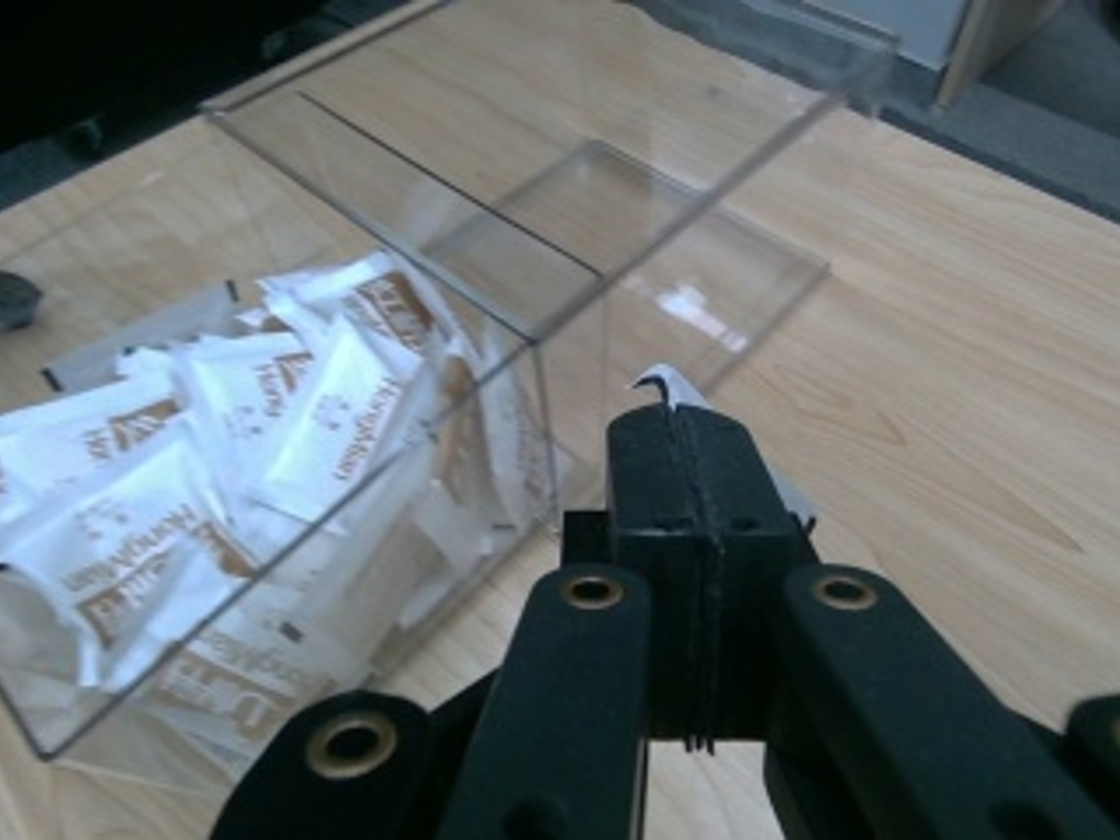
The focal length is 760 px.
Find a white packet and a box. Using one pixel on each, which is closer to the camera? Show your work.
White packet: pixel (61, 439), depth ≈ 22.6 cm
Box: pixel (505, 148), depth ≈ 37.5 cm
Compare the depths: 22.6 < 37.5
Answer: white packet
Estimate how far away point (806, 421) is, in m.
0.308
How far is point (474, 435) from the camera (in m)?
0.212
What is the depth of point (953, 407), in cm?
31.1
